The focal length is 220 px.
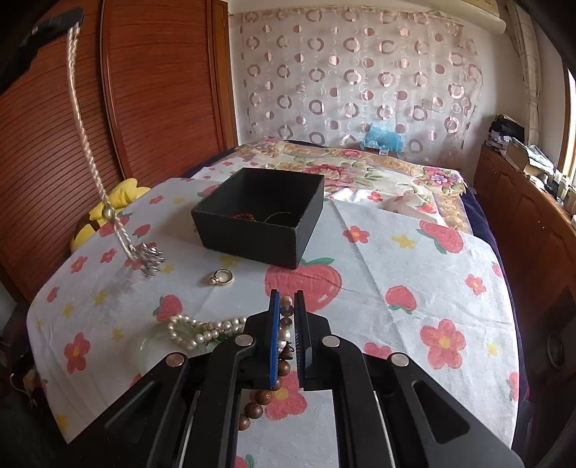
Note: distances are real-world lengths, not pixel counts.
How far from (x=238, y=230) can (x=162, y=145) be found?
991 mm

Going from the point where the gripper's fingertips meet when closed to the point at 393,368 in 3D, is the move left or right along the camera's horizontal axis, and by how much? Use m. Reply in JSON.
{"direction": "right", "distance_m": 0.035}

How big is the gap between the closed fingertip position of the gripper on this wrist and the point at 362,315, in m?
0.098

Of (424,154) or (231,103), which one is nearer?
(424,154)

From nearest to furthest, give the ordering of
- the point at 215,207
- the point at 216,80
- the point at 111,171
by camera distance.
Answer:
the point at 215,207
the point at 111,171
the point at 216,80

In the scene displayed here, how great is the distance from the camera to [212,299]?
0.213 m

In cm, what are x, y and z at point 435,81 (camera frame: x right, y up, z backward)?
(123.7, 134.4, -115.7)

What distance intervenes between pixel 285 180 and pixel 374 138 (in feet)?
5.997

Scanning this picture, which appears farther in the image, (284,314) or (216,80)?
(216,80)

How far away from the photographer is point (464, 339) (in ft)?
0.498

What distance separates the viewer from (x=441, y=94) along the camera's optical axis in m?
1.203

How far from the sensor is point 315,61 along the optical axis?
57.93 inches

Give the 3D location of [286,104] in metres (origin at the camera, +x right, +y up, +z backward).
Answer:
(-0.011, 1.334, -1.849)

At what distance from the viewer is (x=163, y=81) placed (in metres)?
0.729

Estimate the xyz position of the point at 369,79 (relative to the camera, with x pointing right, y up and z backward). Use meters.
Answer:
(0.708, 1.401, -1.429)

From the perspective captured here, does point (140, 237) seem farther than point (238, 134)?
No

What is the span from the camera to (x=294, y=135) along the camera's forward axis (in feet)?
6.672

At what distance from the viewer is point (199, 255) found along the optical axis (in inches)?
10.38

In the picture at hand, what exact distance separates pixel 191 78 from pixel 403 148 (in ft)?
5.792

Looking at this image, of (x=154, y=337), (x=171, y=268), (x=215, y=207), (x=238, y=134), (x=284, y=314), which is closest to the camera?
(x=284, y=314)

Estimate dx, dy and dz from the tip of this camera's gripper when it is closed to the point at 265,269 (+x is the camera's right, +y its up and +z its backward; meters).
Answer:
(-0.025, 0.007, -0.113)

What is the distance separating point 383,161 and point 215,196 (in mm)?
1199

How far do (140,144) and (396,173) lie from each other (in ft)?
4.274

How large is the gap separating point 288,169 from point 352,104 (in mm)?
1134

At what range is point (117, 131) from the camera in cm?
62.5

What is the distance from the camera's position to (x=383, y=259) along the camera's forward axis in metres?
0.244

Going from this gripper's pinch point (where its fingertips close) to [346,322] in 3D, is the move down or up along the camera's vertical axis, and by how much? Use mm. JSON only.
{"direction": "down", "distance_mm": 36}
